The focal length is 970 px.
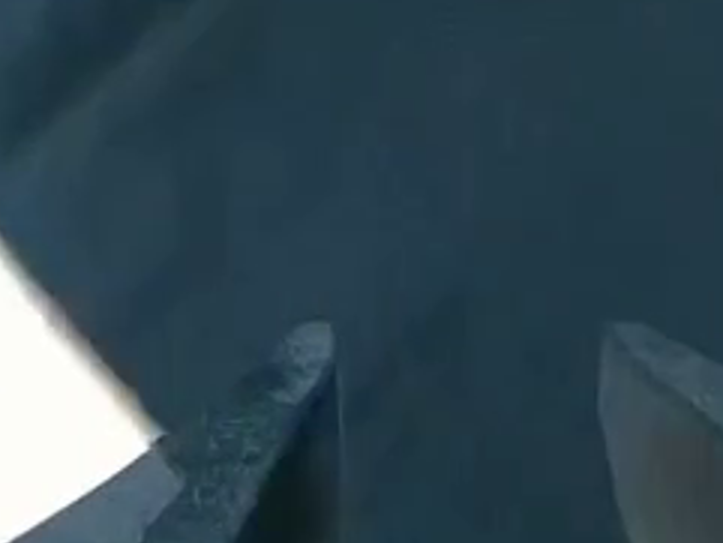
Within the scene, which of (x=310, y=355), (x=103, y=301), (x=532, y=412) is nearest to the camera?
(x=310, y=355)

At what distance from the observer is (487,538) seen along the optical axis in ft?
0.588

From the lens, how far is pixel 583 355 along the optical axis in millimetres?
187

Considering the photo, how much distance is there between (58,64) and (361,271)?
10.2cm

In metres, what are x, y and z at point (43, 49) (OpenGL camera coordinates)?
(-0.082, 0.057, -0.250)

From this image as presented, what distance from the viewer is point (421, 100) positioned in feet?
0.734

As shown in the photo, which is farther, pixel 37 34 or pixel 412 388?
pixel 37 34

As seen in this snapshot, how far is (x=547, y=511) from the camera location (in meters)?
0.179

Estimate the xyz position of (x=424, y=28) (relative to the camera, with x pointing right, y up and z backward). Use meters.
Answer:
(0.015, 0.059, -0.233)

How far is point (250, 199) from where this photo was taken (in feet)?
0.736

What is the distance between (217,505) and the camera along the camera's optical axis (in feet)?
0.221

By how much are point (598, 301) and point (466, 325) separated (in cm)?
2.7

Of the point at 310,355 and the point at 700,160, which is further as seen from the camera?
the point at 700,160

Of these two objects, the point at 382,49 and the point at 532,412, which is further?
the point at 382,49

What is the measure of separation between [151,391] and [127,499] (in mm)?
150

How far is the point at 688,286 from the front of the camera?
0.190 metres

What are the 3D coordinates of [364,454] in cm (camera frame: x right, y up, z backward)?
(0.1, -3.5, -19.1)

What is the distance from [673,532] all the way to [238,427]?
0.042m

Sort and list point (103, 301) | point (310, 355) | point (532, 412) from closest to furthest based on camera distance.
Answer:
point (310, 355) < point (532, 412) < point (103, 301)

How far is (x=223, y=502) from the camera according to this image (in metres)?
0.068

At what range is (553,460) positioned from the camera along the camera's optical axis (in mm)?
182

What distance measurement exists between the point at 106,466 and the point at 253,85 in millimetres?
95

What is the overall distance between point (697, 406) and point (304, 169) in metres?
0.152
